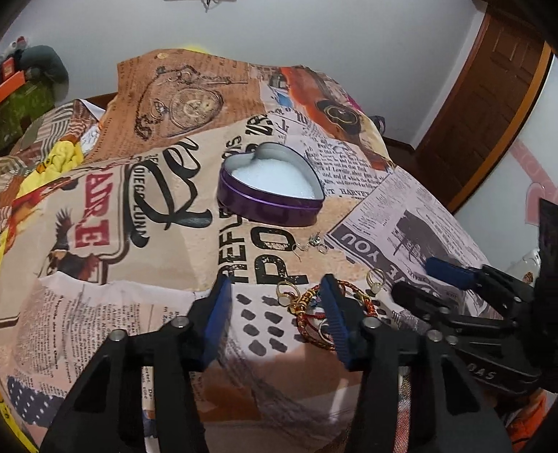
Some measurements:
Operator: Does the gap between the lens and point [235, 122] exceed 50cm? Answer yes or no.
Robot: No.
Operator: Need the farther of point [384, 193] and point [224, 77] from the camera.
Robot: Point [224, 77].
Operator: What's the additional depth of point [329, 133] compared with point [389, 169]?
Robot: 21.2cm.
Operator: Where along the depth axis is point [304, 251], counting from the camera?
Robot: 19.5cm.
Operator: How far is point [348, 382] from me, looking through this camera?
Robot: 10.8cm.
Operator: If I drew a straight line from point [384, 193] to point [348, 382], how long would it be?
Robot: 25.9cm.
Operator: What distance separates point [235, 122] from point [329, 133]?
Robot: 29.0cm.
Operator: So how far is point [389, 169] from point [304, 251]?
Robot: 25.0cm.
